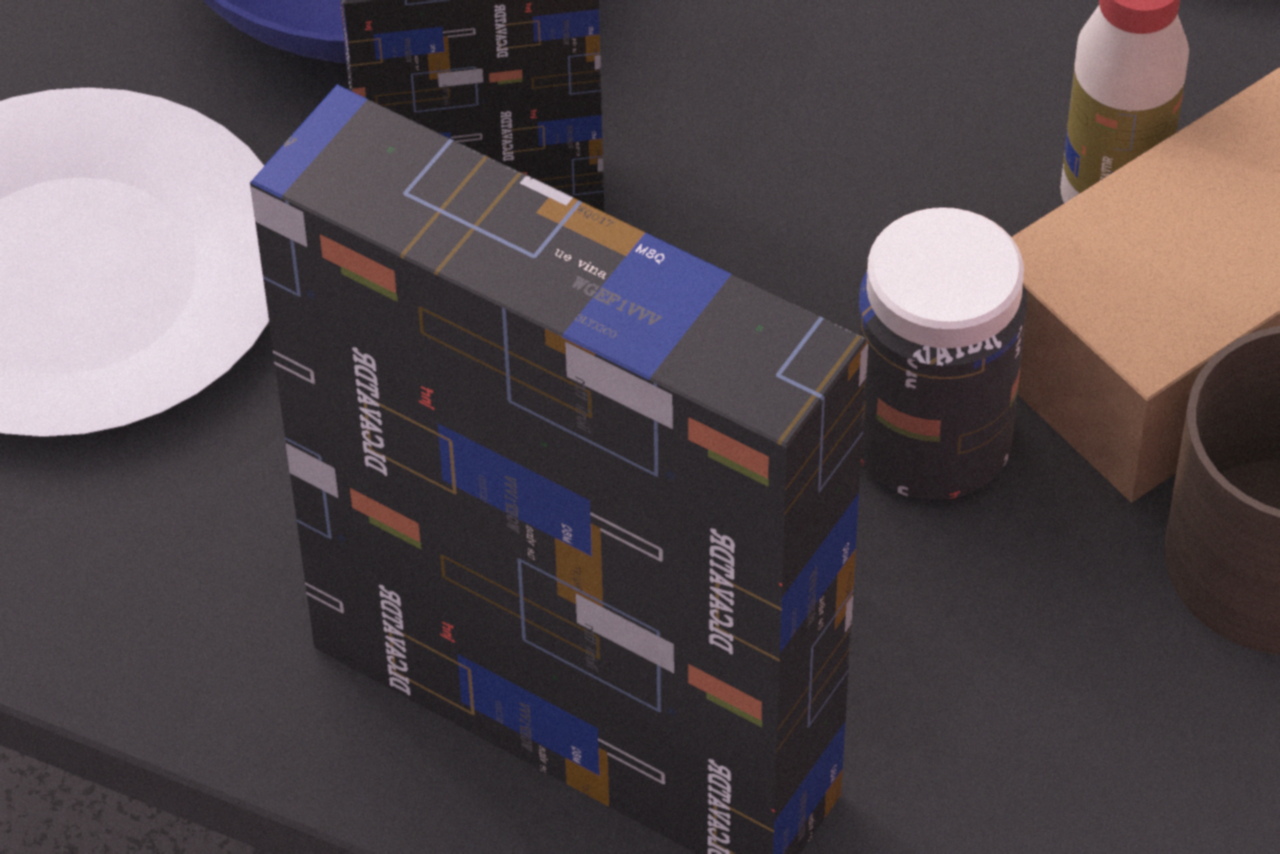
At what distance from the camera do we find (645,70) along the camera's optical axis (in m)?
1.608

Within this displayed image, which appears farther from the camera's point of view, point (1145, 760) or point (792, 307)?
point (1145, 760)

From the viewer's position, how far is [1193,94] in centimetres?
159.7

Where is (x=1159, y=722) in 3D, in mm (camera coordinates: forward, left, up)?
(1417, -188, -107)

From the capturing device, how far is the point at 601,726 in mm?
1356

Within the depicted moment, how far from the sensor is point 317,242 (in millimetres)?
1230

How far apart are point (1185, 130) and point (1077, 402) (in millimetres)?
118

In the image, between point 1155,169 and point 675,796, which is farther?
point 1155,169

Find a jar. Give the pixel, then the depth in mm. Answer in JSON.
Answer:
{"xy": [941, 352], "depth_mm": 1403}

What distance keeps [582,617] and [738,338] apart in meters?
0.159

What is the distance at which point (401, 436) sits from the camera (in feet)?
4.229

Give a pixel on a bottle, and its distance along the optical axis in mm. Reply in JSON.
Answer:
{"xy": [1123, 88], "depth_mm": 1487}

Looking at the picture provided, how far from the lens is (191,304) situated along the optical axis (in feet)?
5.021

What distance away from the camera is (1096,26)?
4.871 ft

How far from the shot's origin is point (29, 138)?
5.165ft

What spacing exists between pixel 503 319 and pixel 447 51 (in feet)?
0.854

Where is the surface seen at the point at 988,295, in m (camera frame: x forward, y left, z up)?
(1.397, -0.124, 0.047)

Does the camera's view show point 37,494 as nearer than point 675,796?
No

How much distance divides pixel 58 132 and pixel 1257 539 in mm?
516
